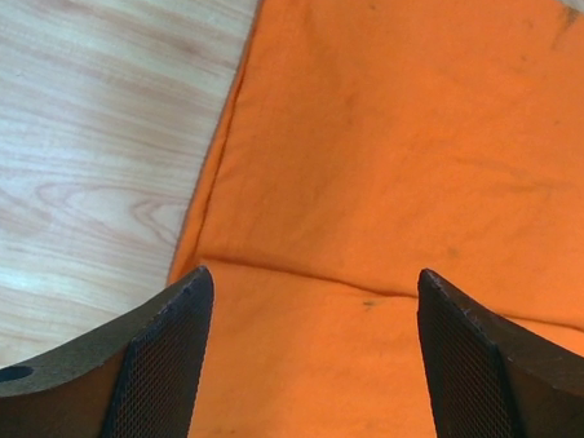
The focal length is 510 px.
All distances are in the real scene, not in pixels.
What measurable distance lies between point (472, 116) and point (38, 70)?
23.0 cm

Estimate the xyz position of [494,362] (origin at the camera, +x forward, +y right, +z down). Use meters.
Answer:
(0.084, 0.034, 0.024)

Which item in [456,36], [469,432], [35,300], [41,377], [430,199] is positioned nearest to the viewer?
[41,377]

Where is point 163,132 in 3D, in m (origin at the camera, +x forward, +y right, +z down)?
(0.247, -0.062, -0.042)

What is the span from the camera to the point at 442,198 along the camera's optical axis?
0.305 m

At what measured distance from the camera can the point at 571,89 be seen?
0.312 metres

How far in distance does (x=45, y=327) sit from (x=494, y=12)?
11.61 inches

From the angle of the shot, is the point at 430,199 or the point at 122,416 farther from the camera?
the point at 430,199

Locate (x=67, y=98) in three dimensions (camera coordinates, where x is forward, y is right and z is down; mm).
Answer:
(230, -101, -54)

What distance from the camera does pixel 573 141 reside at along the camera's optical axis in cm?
32.4

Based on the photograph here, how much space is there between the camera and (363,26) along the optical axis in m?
0.260

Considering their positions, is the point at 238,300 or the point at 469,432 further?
the point at 238,300

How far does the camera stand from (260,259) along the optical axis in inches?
11.01

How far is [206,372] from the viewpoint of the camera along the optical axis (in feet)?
0.938

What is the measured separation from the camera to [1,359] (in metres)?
0.254

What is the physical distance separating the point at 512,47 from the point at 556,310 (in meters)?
0.196

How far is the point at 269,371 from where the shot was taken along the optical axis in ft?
0.985

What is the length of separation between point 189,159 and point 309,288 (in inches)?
4.00

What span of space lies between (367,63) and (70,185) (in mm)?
161

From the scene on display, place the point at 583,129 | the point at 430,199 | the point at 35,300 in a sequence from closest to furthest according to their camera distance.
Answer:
1. the point at 35,300
2. the point at 430,199
3. the point at 583,129

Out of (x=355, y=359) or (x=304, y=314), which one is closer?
(x=304, y=314)

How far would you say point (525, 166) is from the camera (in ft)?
1.043

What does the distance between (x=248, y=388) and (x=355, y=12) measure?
21.8cm
